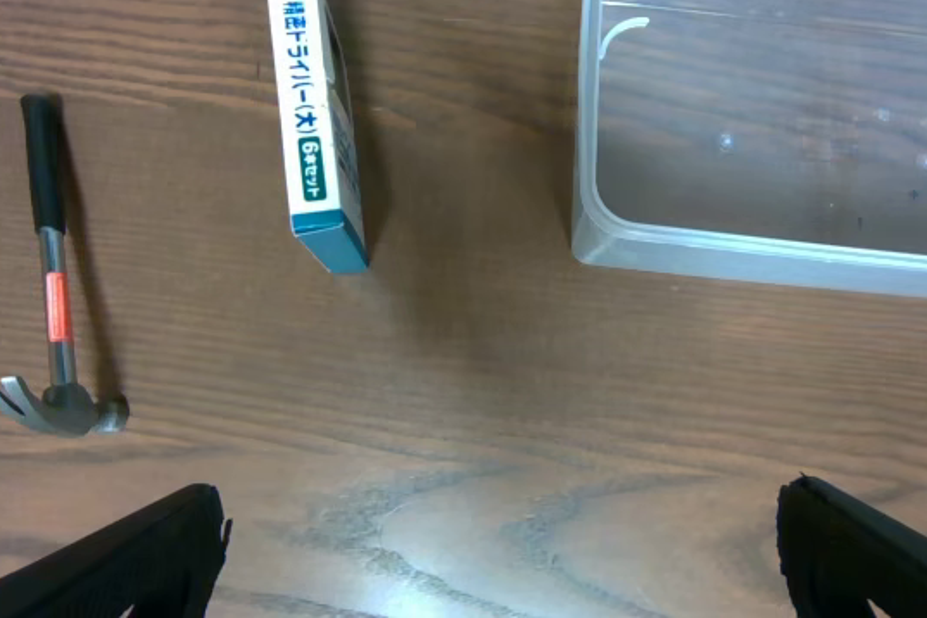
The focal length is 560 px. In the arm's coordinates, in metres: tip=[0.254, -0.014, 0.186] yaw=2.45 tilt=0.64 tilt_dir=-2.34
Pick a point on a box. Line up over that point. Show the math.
Box: pixel (313, 85)
Going straight down, the gripper lands at: (478, 442)
Gap right in the picture ≈ -0.073 m
Gap up in the picture ≈ 0.150 m
Picture right, in the arm's axes = (cos(yaw), sin(yaw)) = (cos(2.45), sin(2.45)) = (-0.770, 0.638)
Picture up, in the arm's axes = (-sin(yaw), cos(yaw)) = (-0.638, -0.770)
Move = gap right × picture right + gap up × picture up = -0.073 × (-0.770, 0.638) + 0.150 × (-0.638, -0.770) = (-0.039, -0.162) m
Goal = tip + move = (0.254, -0.014) + (-0.039, -0.162) = (0.215, -0.176) m
Length of the move = √((-0.039)² + (-0.162)²) = 0.167 m
Lined up already (within 0.02 m)? 0.167 ≥ 0.02, so no
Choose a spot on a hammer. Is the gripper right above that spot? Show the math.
Hammer: pixel (68, 416)
Going straight down, the gripper lands at: (478, 442)
Gap right in the picture ≈ -0.184 m
Gap up in the picture ≈ 0.011 m
Picture right, in the arm's axes = (cos(yaw), sin(yaw)) = (cos(2.45), sin(2.45)) = (-0.770, 0.638)
Picture up, in the arm's axes = (-sin(yaw), cos(yaw)) = (-0.638, -0.770)
Move = gap right × picture right + gap up × picture up = -0.184 × (-0.770, 0.638) + 0.011 × (-0.638, -0.770) = (0.135, -0.126) m
Goal = tip + move = (0.254, -0.014) + (0.135, -0.126) = (0.389, -0.140) m
Length of the move = √(0.135² + (-0.126)²) = 0.185 m
Lined up (within 0.02 m)? 0.185 ≥ 0.02, so no
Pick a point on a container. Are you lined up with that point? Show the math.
Container: pixel (815, 144)
Going straight down, the gripper lands at: (478, 442)
Gap right in the picture ≈ 0.194 m
Gap up in the picture ≈ 0.171 m
Picture right, in the arm's axes = (cos(yaw), sin(yaw)) = (cos(2.45), sin(2.45)) = (-0.770, 0.638)
Picture up, in the arm's axes = (-sin(yaw), cos(yaw)) = (-0.638, -0.770)
Move = gap right × picture right + gap up × picture up = 0.194 × (-0.770, 0.638) + 0.171 × (-0.638, -0.770) = (-0.258, -0.008) m
Goal = tip + move = (0.254, -0.014) + (-0.258, -0.008) = (-0.004, -0.022) m
Length of the move = √((-0.258)² + (-0.008)²) = 0.258 m
Lined up (within 0.02 m)? 0.258 ≥ 0.02, so no
